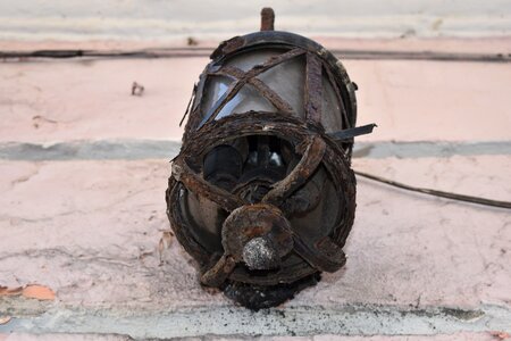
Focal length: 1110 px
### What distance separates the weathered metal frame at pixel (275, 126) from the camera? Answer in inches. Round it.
29 in, roughly.

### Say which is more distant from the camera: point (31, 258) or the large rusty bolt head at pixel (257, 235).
Farther: point (31, 258)

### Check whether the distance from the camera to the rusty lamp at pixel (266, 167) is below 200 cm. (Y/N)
Y

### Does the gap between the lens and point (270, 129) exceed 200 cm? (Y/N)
N

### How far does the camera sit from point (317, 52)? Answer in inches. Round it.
It's 34 in away.

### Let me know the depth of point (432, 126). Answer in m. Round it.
Depth: 1.04 m.

